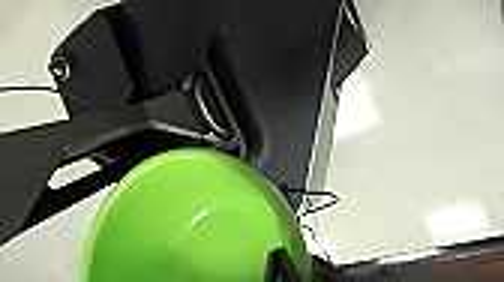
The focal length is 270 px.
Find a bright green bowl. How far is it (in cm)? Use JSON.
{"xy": [196, 217], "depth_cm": 19.5}
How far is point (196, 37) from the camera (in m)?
0.52
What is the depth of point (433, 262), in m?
0.73
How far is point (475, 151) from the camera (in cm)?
65.2
